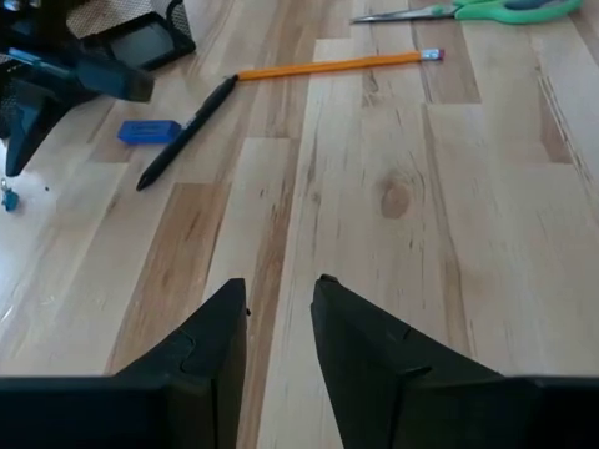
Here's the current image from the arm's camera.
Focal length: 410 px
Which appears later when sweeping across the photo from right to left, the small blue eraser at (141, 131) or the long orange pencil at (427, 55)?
the small blue eraser

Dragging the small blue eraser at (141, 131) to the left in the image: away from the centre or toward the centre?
away from the centre

